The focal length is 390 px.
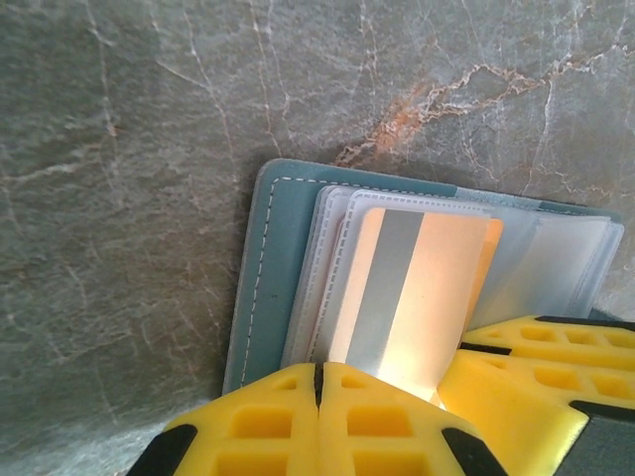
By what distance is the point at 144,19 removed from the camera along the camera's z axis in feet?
0.205

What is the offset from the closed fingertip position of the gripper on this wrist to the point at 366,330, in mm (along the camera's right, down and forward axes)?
(12, -12, 1)

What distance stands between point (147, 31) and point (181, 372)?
68 mm

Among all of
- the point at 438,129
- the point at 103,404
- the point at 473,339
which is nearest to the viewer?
the point at 103,404

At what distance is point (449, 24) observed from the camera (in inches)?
3.67

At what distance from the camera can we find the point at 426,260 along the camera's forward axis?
0.096 m

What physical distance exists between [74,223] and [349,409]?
58 millimetres

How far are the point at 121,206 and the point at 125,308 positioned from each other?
0.067 ft

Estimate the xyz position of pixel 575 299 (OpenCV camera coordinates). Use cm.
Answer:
(10.5, 2.4, 15.4)

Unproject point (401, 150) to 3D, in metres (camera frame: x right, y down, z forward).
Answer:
(0.022, -0.022, 0.098)

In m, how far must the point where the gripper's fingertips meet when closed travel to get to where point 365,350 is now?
0.014

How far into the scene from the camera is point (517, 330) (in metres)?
0.128

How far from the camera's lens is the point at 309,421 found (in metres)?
0.065

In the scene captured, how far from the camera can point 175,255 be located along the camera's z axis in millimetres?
78

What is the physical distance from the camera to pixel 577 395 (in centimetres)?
9.5

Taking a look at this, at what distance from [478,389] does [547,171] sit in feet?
0.257

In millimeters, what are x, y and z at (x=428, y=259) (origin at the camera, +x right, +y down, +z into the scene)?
(28, 5, 96)

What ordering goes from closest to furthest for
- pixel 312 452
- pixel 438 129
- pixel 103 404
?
1. pixel 312 452
2. pixel 103 404
3. pixel 438 129

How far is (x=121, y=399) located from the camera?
8.2 centimetres

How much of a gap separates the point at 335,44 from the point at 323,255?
0.044 m

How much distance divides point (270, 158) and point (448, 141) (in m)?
0.053

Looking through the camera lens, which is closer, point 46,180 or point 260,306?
point 46,180

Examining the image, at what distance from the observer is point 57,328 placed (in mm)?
71

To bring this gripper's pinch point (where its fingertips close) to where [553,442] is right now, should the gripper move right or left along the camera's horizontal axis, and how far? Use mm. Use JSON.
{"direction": "right", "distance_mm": 55}

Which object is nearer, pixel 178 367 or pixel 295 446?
pixel 295 446

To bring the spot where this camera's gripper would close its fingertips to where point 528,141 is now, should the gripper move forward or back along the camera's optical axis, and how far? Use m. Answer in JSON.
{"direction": "forward", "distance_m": 0.030}
